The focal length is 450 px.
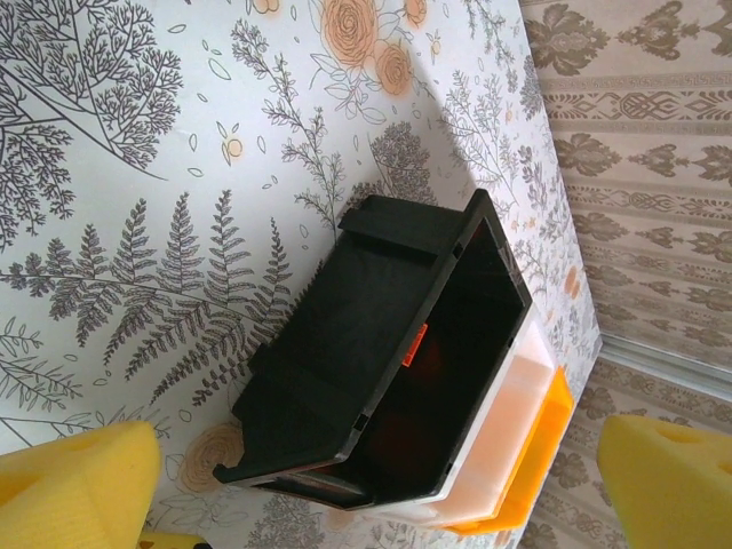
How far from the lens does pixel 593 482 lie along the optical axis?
0.816 metres

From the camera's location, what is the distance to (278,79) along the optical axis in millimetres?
207

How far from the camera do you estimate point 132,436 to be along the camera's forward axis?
0.085 metres

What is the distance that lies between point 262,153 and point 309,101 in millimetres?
38

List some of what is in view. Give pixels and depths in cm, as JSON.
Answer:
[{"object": "black bin", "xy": [309, 378], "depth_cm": 20.7}]

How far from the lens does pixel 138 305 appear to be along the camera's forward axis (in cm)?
18.5

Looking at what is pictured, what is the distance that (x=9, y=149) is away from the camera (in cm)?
14.2

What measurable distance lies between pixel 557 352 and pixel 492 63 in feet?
1.521

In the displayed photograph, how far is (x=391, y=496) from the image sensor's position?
0.270 m

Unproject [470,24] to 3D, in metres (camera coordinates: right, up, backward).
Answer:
(0.069, 0.173, -0.304)

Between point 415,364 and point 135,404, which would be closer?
point 135,404

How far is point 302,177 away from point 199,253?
66 millimetres

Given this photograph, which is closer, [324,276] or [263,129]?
[263,129]

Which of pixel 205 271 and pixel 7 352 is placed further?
pixel 205 271

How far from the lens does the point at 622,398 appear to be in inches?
33.77

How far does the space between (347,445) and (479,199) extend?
0.419 feet

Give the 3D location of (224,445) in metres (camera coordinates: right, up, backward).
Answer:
(-0.078, -0.091, -0.238)

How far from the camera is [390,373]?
0.632 feet
